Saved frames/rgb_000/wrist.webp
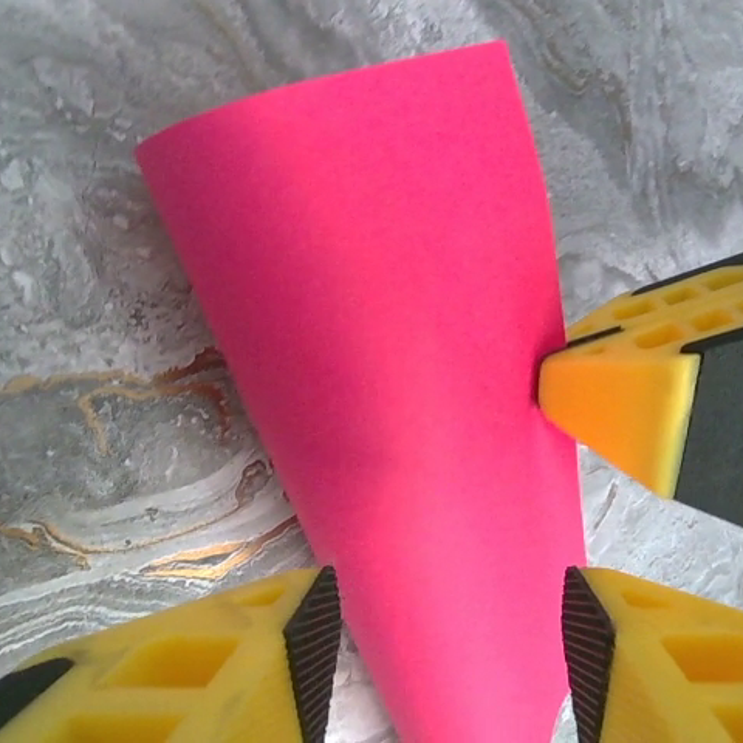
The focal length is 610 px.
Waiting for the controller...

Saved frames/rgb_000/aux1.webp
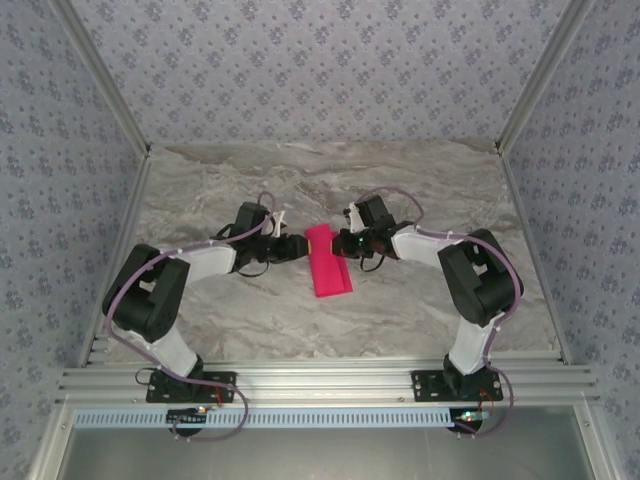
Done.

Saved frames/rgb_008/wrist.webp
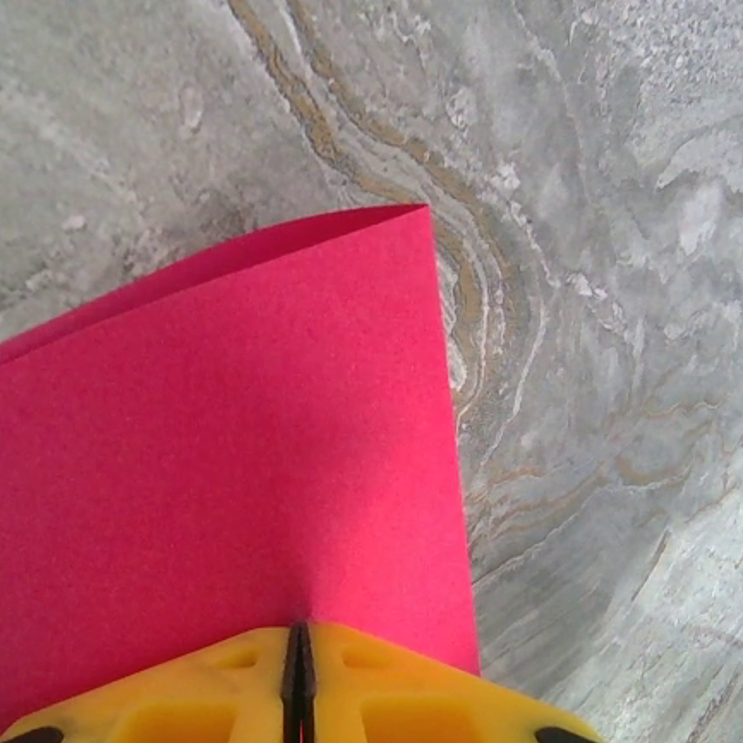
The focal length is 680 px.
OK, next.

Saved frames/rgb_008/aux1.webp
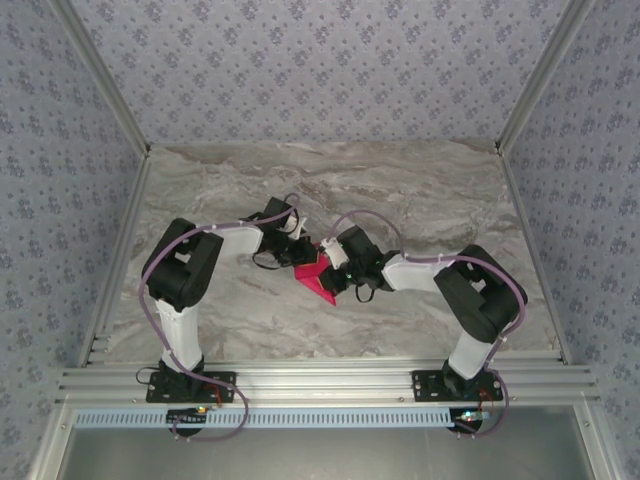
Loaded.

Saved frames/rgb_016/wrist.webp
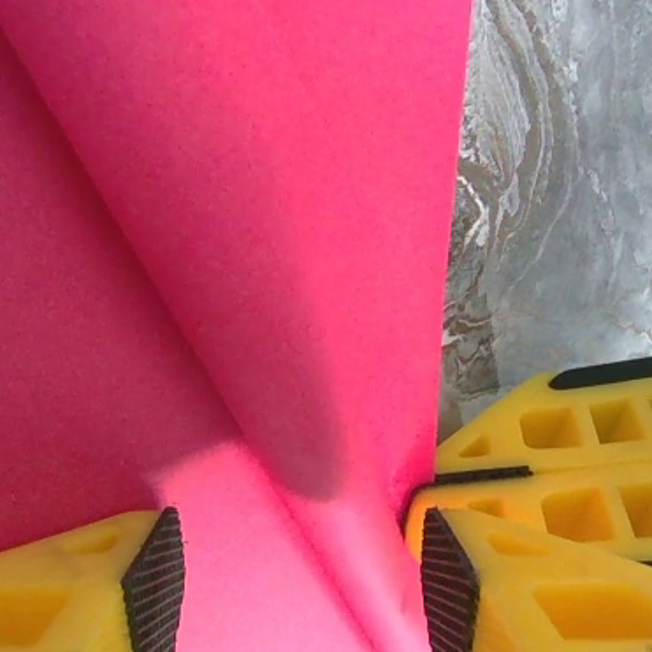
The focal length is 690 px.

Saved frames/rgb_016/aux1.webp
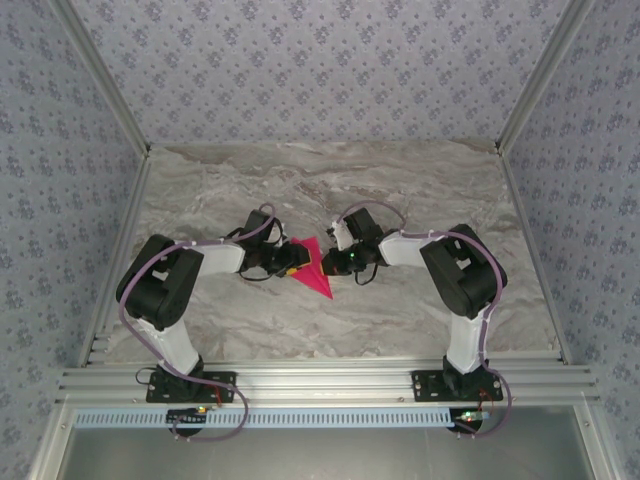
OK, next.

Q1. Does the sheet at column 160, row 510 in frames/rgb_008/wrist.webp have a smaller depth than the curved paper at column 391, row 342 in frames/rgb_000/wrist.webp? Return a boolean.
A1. true

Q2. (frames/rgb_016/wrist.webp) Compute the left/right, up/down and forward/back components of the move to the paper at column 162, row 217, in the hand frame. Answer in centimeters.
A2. 1.5cm to the left, 4.7cm up, 0.1cm back

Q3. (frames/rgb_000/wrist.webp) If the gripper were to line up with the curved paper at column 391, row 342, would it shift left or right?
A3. left

